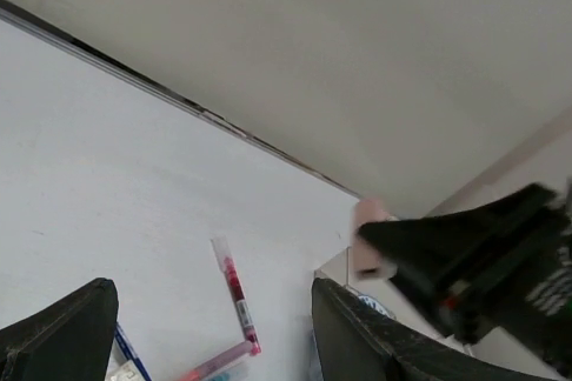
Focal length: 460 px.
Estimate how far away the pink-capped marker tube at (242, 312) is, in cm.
52.8
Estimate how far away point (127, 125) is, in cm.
54.9
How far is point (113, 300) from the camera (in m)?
0.146
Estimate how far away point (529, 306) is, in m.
0.268
